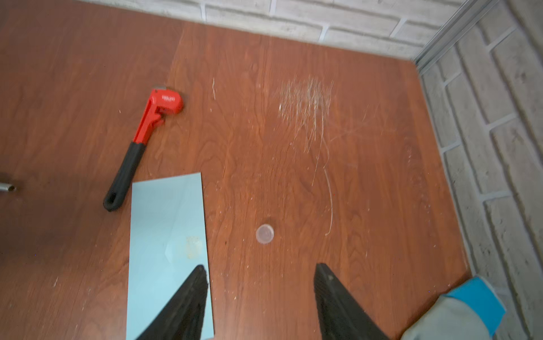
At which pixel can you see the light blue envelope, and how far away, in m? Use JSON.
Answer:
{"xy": [164, 224], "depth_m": 0.299}

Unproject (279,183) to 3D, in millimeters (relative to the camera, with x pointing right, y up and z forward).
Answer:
(35, -30, 345)

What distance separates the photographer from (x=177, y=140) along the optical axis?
0.35 meters

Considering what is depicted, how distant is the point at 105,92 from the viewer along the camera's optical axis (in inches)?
14.83

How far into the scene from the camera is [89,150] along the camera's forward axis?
13.07 inches

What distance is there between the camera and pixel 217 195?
32.6cm

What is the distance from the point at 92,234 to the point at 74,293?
72mm

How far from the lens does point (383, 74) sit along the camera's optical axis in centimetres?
47.3

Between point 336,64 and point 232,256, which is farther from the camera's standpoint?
point 336,64

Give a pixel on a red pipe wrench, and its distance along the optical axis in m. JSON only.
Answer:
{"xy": [153, 118], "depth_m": 0.344}

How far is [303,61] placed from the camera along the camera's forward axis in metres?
0.46

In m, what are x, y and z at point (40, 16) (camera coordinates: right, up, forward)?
(-0.499, 0.318, 0.431)

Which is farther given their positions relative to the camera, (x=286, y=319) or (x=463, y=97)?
(x=463, y=97)

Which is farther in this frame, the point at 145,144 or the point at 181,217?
the point at 145,144

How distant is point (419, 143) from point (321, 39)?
1.129ft

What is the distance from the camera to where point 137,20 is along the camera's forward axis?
455 millimetres

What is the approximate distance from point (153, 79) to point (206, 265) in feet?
1.18

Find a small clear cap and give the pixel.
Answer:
(265,234)

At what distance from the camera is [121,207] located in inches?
11.97

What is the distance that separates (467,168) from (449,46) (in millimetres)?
285
